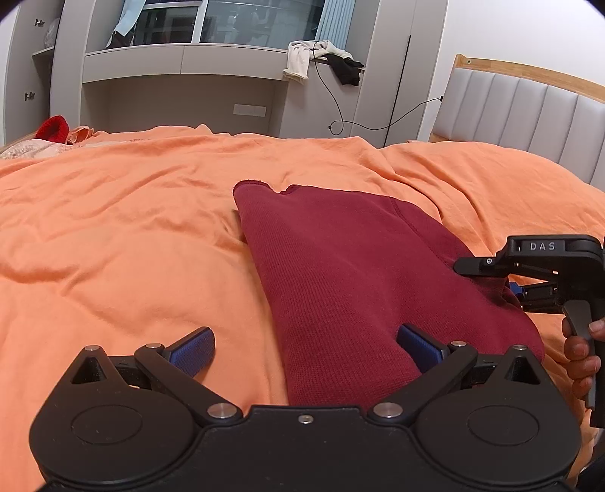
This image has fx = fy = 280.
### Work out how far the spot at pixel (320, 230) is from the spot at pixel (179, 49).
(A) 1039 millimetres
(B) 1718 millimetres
B

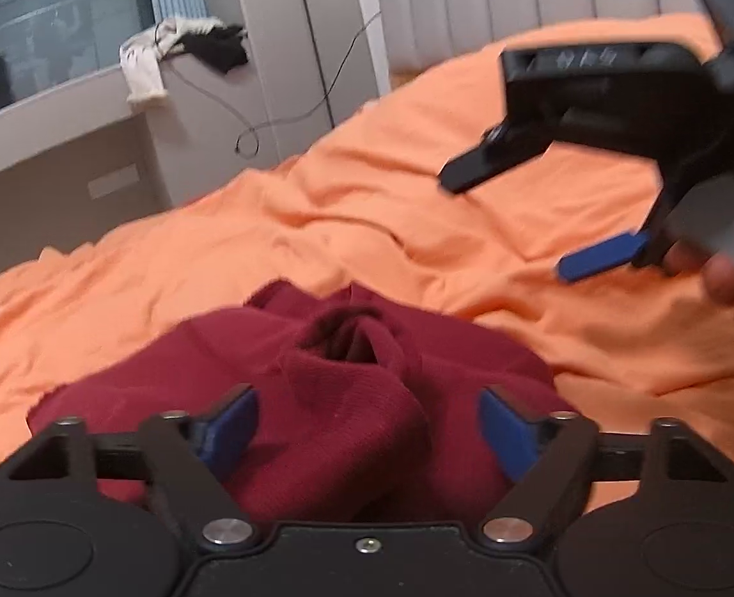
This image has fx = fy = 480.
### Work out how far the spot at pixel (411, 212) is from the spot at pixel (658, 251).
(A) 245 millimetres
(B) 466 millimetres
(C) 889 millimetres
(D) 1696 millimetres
A

